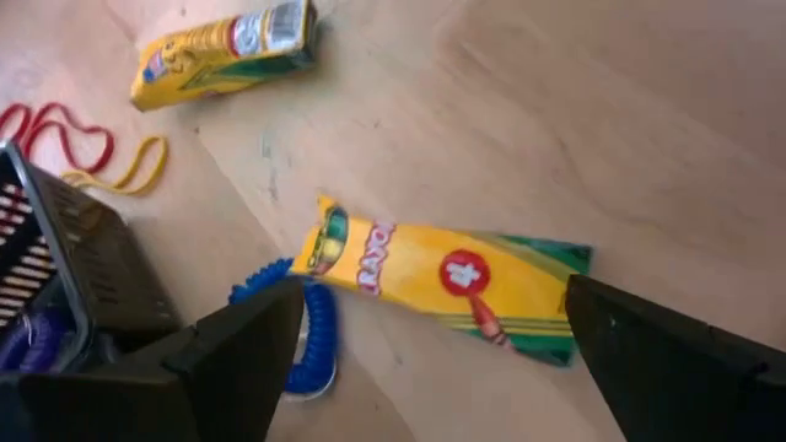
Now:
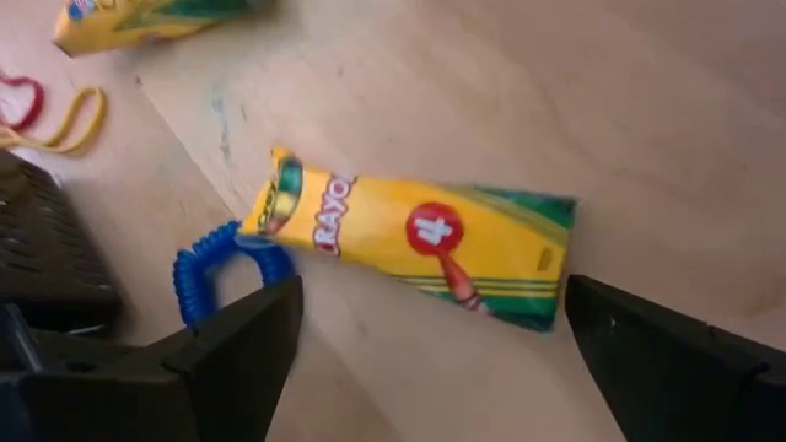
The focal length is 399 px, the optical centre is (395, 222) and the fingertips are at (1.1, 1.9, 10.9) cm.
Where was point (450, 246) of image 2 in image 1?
[479, 288]
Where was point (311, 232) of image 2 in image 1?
[355, 274]
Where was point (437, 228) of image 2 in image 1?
[467, 273]
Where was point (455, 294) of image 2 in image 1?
[483, 331]
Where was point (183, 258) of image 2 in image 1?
[237, 292]
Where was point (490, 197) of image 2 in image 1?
[514, 245]
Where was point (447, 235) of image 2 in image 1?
[476, 278]
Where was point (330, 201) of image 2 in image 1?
[373, 247]
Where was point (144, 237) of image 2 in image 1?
[201, 272]
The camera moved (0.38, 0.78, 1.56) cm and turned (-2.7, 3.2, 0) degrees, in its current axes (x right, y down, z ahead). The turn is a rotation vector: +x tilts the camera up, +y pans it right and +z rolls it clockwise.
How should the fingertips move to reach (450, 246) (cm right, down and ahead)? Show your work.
Match in image 1: (479, 288)
Lens distortion: small
With the camera's turn undone = (479, 288) rotated by (2.7, -3.2, 0) degrees = (455, 268)
Parallax in y = 268 - 246 = 22 px
Pixels from centre = 268 - 222 = 46 px
Depth = (focal length · move down - pixels from centre · move ahead) / parallax = (399 · 0.78 - 46 · 1.56) / 22 = (311.22 - 71.76) / 22 = 239.46 / 22 = 10.9 cm
Right of the camera = (x - centre x) · depth / focal length = (450 - 395) · 10.9 / 399 = 1.5 cm
Down from the camera = (y - centre y) · depth / focal length = (246 - 222) · 10.9 / 399 = 0.7 cm
Offset = (right, down, depth) - fingertips = (1.5, 0.7, 10.9) - (1.1, 1.9, 10.9) = (0.4, -1.2, 0.0) cm
Between the fingers? maybe
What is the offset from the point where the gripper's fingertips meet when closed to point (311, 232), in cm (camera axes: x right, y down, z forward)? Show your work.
Match in image 1: (355, 274)
Lens distortion: small
With the camera's turn undone = (355, 274) rotated by (2.7, -3.2, 0) degrees = (333, 255)
Parallax in y = 255 - 232 = 23 px
Pixels from centre = 255 - 222 = 33 px
Depth = (focal length · move down - pixels from centre · move ahead) / parallax = (399 · 0.78 - 33 · 1.56) / 23 = (311.22 - 51.48) / 23 = 259.74 / 23 = 11.3 cm
Right of the camera = (x - centre x) · depth / focal length = (311 - 395) · 11.3 / 399 = -2.4 cm
Down from the camera = (y - centre y) · depth / focal length = (232 - 222) · 11.3 / 399 = 0.3 cm
Offset = (right, down, depth) - fingertips = (-2.4, 0.3, 11.3) - (1.1, 1.9, 10.9) = (-3.5, -1.6, 0.4) cm
Between the fingers? maybe
